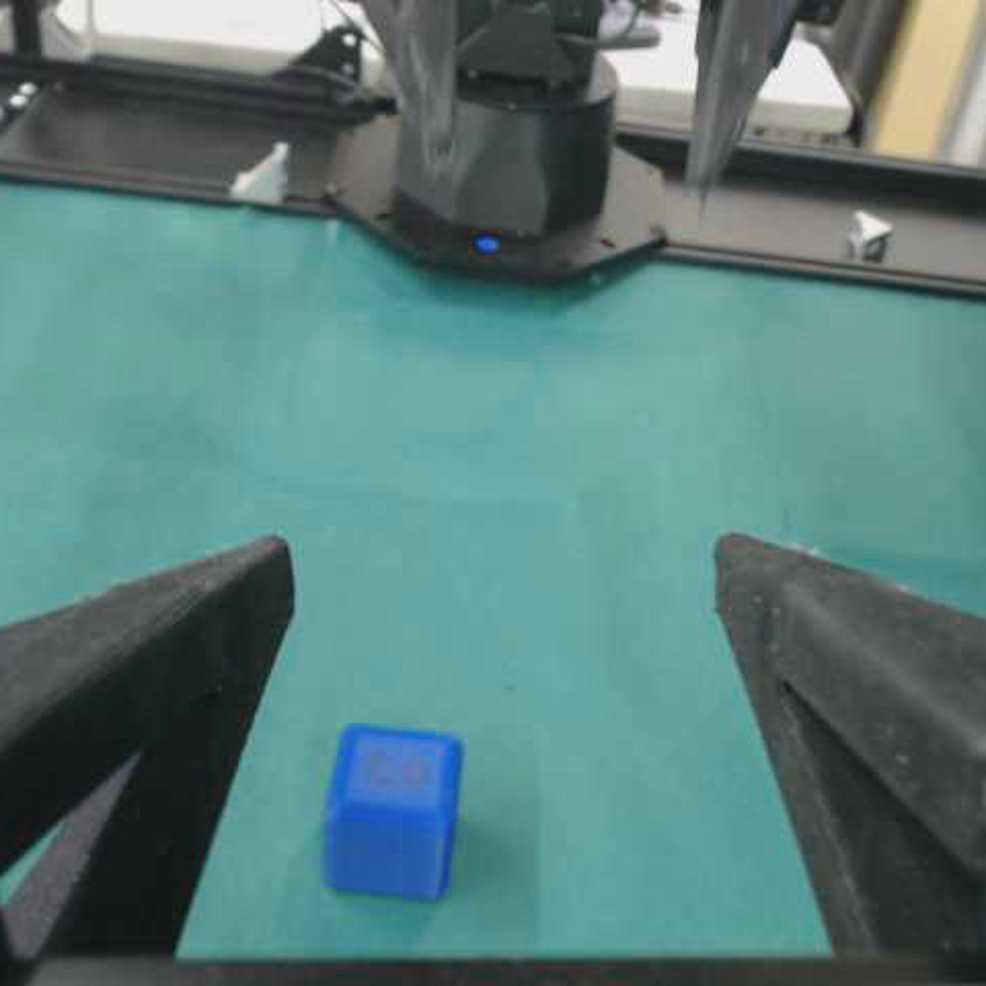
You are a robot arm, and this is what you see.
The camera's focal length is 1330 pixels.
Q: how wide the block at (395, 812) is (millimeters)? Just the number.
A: 40
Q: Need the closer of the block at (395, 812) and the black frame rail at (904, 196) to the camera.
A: block
